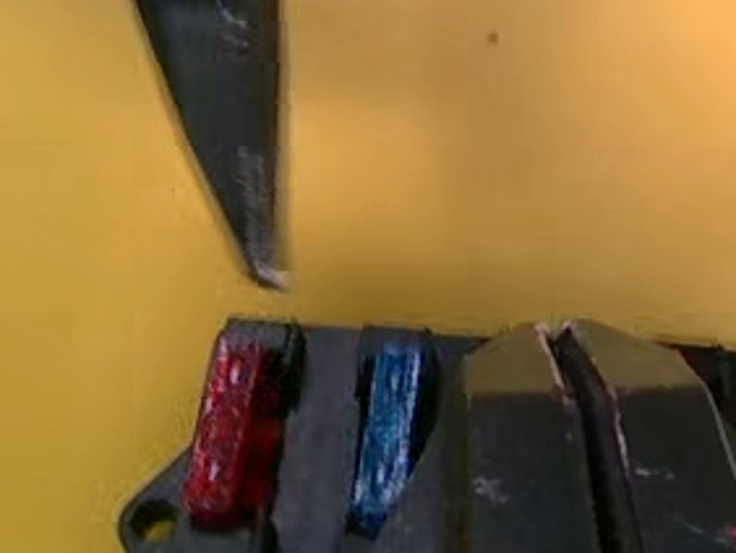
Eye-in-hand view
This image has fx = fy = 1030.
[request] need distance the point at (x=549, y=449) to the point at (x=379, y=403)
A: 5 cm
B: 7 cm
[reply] A
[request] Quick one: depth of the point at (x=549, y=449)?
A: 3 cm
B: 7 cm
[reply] B
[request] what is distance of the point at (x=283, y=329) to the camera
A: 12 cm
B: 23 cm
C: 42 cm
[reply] A
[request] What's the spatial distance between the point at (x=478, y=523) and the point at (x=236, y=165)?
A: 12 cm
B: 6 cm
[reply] B
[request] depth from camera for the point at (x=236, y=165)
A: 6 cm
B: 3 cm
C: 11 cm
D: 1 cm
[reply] C
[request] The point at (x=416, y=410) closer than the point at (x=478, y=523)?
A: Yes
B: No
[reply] B
